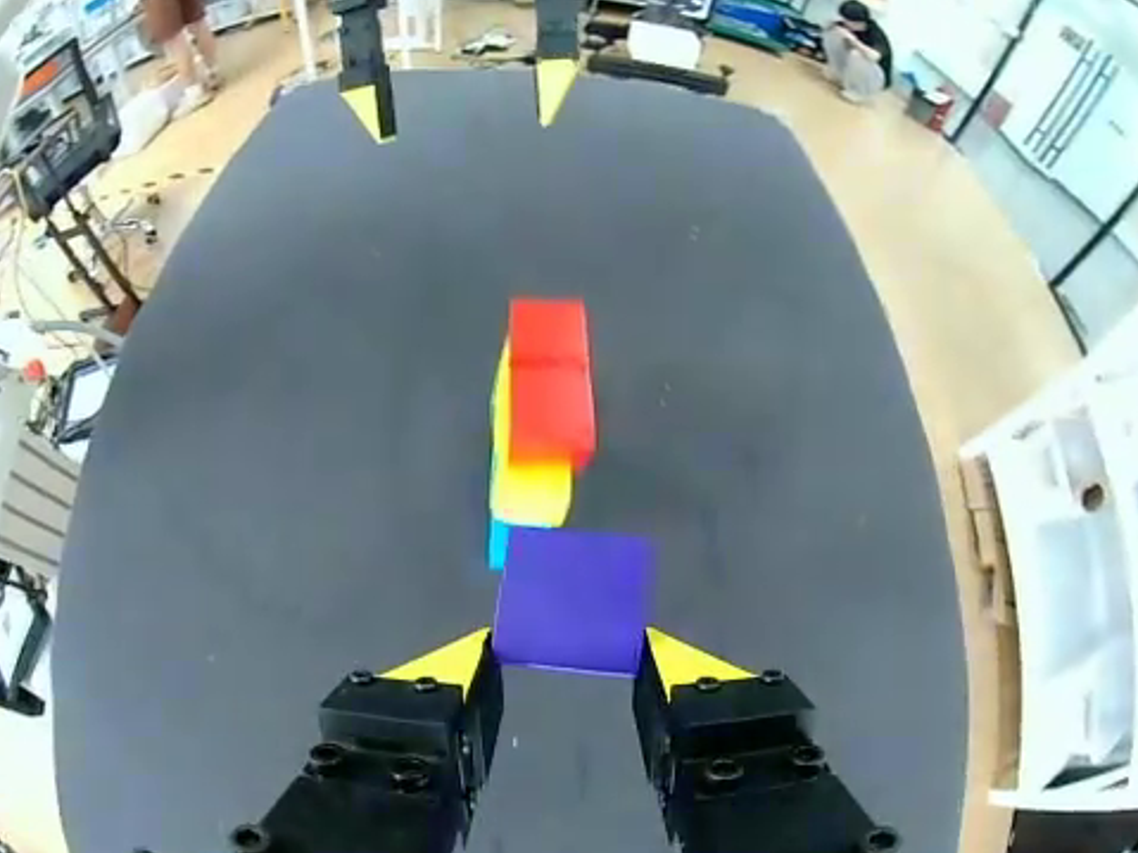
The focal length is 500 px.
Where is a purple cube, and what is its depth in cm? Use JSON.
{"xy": [569, 602], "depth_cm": 9.6}
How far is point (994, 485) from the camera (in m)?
1.219
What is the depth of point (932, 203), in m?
2.025
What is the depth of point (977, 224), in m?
2.082
